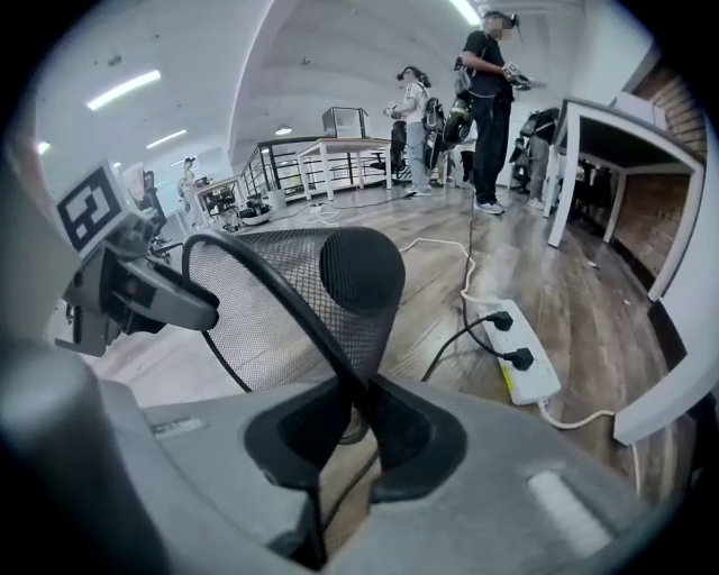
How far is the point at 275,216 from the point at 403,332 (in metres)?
1.907

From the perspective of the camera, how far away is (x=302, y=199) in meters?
2.561

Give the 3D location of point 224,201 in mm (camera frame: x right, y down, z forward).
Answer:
(-4033, -2620, 3859)

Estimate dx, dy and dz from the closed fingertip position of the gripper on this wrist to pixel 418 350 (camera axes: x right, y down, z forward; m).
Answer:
(0.114, 0.060, 0.191)

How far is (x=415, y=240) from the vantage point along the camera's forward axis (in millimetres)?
708

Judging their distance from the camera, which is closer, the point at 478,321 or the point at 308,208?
the point at 478,321

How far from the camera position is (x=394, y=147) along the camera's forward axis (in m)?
2.341

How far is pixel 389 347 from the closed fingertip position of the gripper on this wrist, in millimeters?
221

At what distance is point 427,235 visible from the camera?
0.749 m

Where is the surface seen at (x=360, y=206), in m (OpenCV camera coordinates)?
(-0.009, -0.787, 1.485)

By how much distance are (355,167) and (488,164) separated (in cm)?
284.4

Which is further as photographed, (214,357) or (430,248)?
(430,248)

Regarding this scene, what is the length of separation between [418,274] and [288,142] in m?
2.998

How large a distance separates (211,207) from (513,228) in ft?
19.590

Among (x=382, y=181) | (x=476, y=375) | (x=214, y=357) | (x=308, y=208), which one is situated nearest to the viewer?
(x=476, y=375)

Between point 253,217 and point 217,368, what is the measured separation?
1635mm

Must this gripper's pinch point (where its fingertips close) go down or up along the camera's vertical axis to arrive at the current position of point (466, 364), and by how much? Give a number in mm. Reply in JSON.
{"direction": "down", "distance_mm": 79}

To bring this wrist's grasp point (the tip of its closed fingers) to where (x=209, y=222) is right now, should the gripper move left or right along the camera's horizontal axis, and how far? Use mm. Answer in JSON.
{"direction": "left", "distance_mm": 3354}

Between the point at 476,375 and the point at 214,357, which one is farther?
the point at 214,357

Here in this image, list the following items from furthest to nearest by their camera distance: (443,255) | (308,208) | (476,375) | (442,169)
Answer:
(442,169) > (308,208) > (443,255) > (476,375)

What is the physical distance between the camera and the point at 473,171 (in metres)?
1.049

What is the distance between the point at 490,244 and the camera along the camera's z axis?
2.087ft

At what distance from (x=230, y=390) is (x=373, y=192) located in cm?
265.6

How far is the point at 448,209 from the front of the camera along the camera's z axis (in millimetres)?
1186

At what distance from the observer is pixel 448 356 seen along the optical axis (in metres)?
0.278

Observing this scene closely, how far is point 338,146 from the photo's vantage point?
1.874 metres

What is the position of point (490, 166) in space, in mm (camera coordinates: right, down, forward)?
(978, -936, 927)
